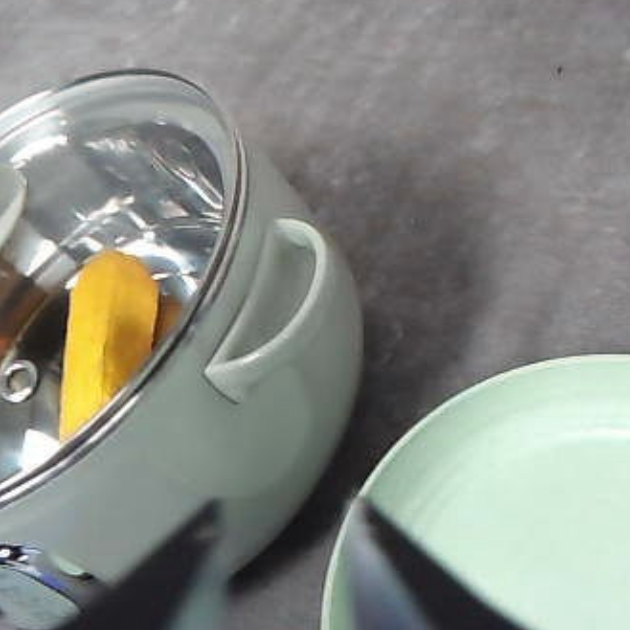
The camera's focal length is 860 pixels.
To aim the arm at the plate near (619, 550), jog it 4.9 inches to the right and 4.6 inches down.
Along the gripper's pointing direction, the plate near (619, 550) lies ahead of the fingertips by 6.4 inches.
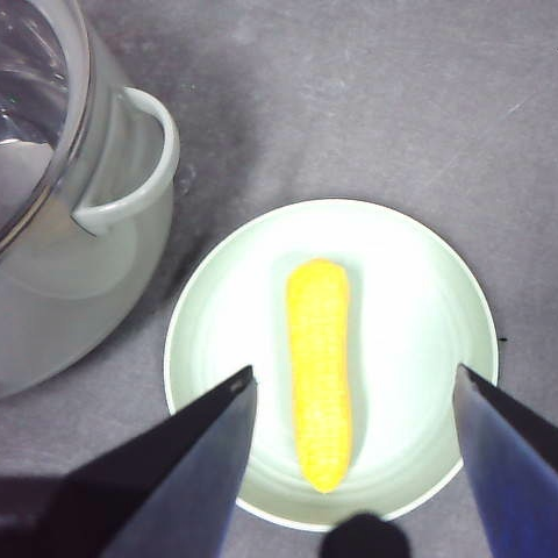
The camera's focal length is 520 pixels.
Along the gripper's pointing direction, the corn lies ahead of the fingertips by 5.7 inches.
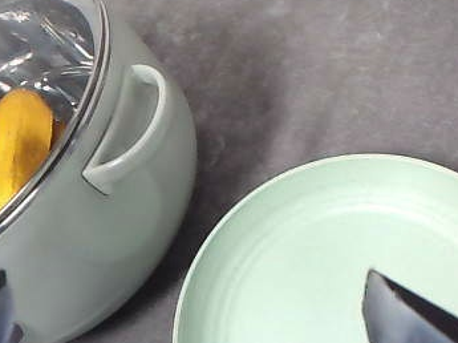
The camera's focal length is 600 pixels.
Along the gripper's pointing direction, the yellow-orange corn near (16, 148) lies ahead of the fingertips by 10.6 inches.
